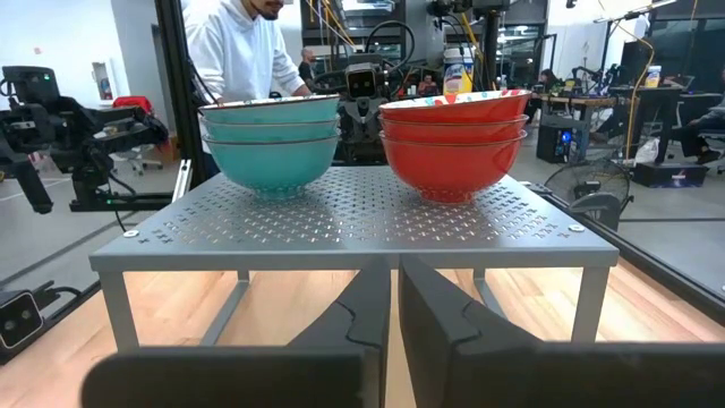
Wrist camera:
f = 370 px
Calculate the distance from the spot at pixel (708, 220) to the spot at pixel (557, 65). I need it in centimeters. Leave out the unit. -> 300.1
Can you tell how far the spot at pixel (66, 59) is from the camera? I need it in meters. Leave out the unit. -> 4.575
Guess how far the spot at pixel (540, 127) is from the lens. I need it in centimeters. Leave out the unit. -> 505.3
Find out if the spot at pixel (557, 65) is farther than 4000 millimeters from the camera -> Yes
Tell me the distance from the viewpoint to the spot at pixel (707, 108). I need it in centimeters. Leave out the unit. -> 373.0
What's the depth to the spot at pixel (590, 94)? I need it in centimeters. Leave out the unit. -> 482.0
